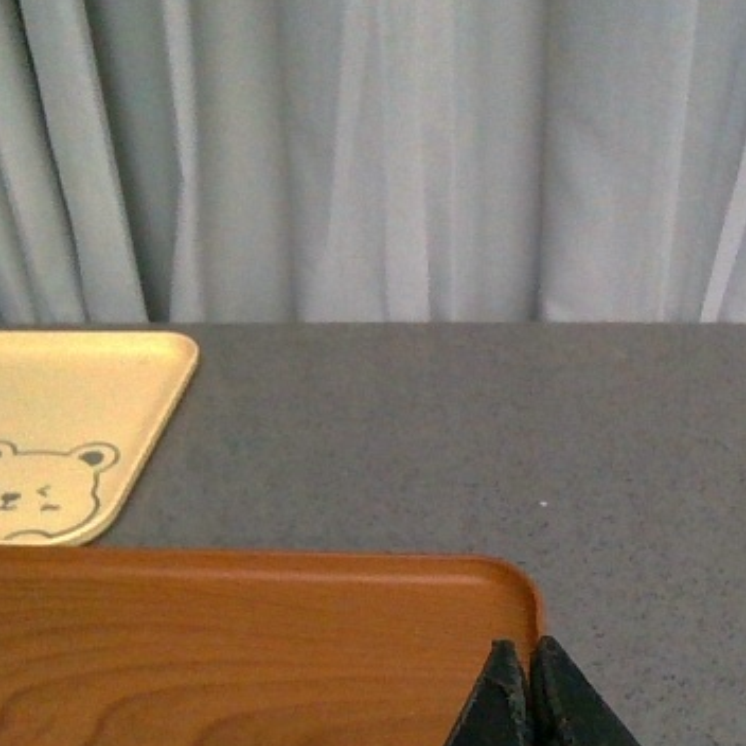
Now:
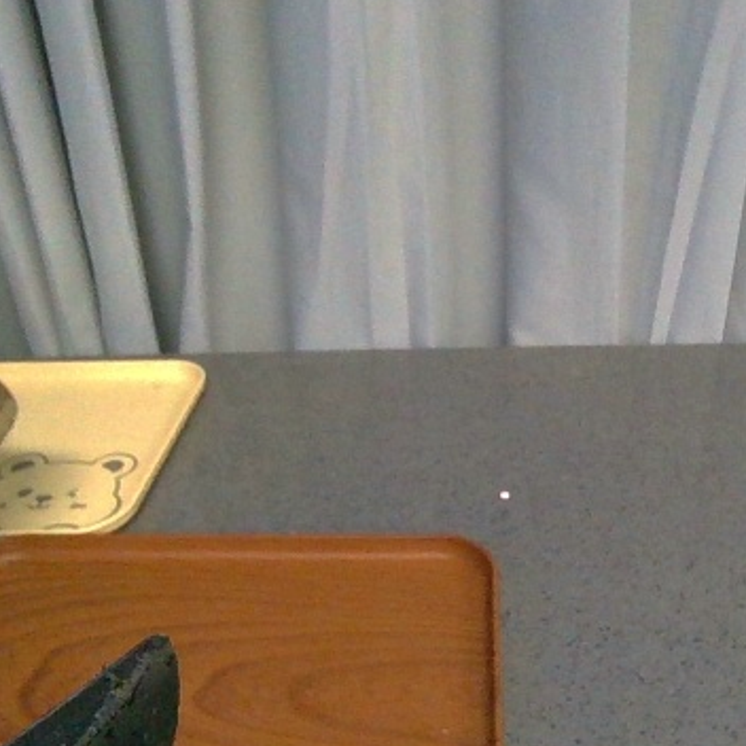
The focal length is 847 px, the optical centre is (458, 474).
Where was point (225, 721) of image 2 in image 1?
out of view
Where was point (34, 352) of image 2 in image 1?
[6, 318]
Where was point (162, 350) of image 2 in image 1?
[150, 318]
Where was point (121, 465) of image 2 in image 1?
[101, 457]
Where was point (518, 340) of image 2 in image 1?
[551, 314]
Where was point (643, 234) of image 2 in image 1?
[700, 198]
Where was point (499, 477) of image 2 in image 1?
[536, 481]
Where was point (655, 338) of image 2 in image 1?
[706, 315]
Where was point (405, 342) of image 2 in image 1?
[424, 314]
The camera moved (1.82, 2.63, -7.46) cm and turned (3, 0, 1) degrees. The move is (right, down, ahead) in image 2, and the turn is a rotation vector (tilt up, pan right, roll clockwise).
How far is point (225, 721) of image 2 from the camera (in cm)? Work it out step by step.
Match in image 1: out of view, so can't triangulate
Estimated depth: about 39.1 cm
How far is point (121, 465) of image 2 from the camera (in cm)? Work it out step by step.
Match in image 1: (101, 457)
Lens distortion: small
Without the rotation = (101, 457) rotated by (-3, 0, -1) degrees = (101, 508)
Disparity in y = 508 - 465 = 43 px
Pixels from centre = 508 - 474 = 34 px
Depth = (focal length * move down - pixels from centre * move ahead) / disparity = (847 * 2.63 - 34 * (-7.46)) / 43 = (2227.61 - (-253.64)) / 43 = 2481.25 / 43 = 57.7 cm
